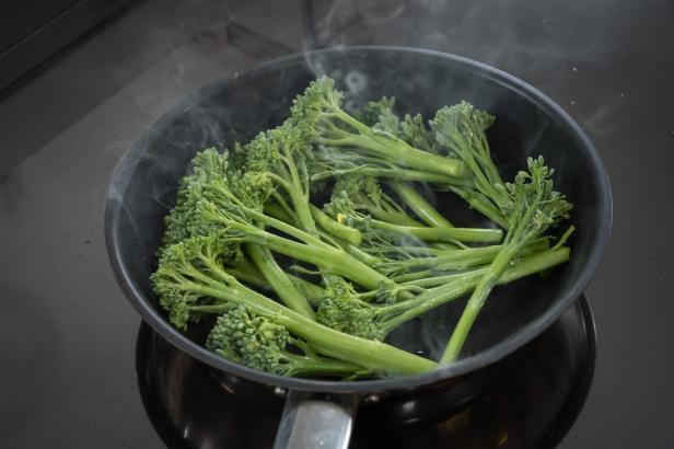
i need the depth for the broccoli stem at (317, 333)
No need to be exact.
Approximately 21 inches
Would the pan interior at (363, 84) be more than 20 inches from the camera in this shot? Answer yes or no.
Yes
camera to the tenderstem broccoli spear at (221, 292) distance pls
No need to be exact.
Approximately 22 inches
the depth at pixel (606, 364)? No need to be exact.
Approximately 22 inches
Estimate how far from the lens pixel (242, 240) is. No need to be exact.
Approximately 23 inches
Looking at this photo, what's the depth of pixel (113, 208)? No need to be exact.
Approximately 22 inches
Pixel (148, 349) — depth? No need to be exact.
Approximately 23 inches
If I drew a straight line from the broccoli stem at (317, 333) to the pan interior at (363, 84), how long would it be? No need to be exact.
Approximately 7 inches
